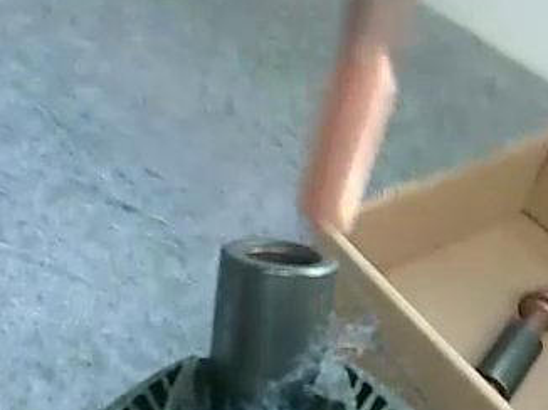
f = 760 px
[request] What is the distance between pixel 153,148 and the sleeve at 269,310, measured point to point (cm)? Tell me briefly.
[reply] The segment joining pixel 153,148 and the sleeve at 269,310 has a length of 28.3 centimeters.
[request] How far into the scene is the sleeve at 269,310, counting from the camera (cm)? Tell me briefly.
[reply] The sleeve at 269,310 has a depth from the camera of 10.6 centimeters.
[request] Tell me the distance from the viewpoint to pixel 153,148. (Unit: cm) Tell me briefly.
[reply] Along the camera's viewing axis, pixel 153,148 is 38.0 centimeters out.
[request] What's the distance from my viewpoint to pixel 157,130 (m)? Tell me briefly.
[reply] From the lens, pixel 157,130 is about 0.391 meters away.
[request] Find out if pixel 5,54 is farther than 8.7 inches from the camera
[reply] yes
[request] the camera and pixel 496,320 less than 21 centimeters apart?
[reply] no
